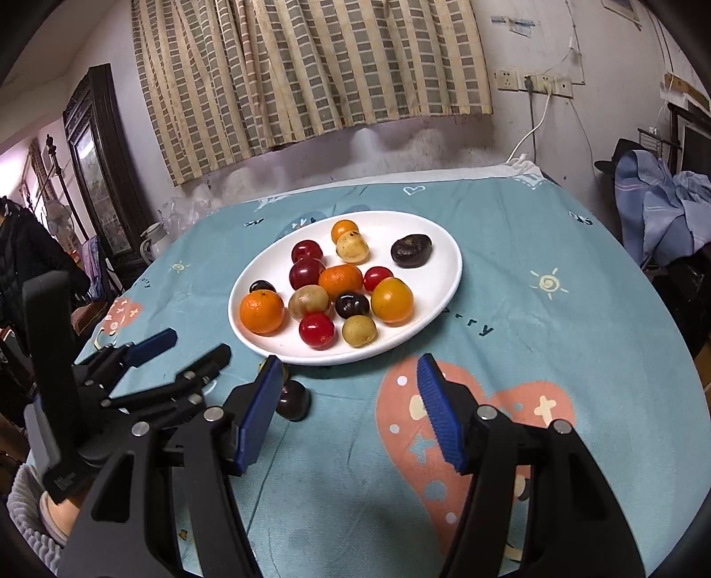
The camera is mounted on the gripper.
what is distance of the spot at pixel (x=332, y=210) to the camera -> approx. 44.4 cm
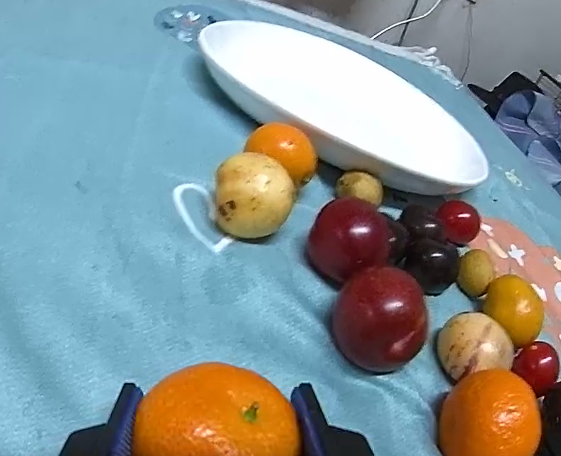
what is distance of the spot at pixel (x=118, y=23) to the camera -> approx. 35.6 cm
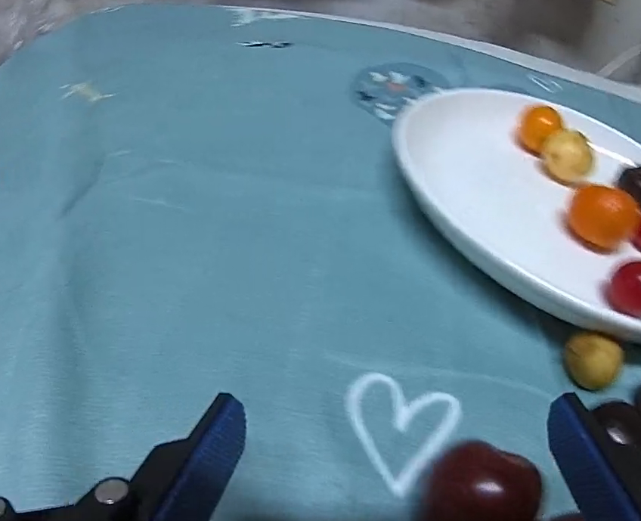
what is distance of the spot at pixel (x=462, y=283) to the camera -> approx. 22.0 cm
